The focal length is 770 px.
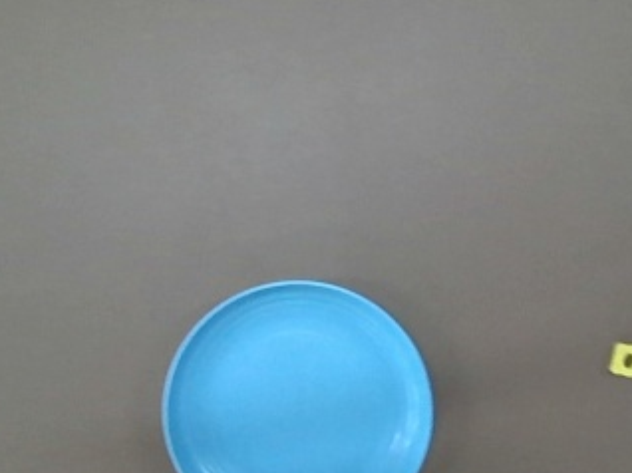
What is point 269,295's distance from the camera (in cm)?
56.3

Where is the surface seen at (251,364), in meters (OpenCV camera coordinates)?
(-0.048, 0.097, 0.572)

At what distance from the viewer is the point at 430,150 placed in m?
0.58

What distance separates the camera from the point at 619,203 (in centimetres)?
57.9

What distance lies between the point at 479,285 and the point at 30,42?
37.4 centimetres

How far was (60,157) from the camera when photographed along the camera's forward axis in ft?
1.89

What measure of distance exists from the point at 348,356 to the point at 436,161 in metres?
0.16

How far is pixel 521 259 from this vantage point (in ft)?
1.90

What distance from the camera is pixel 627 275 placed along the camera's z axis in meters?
0.58

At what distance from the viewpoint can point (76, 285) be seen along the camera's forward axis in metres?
0.58

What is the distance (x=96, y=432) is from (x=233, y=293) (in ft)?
0.49

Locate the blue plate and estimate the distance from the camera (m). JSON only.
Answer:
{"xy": [295, 412], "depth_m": 0.574}

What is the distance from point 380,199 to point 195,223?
0.454 feet

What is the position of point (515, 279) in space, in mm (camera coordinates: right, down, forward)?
(151, 33, 580)

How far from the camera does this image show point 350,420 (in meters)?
0.57
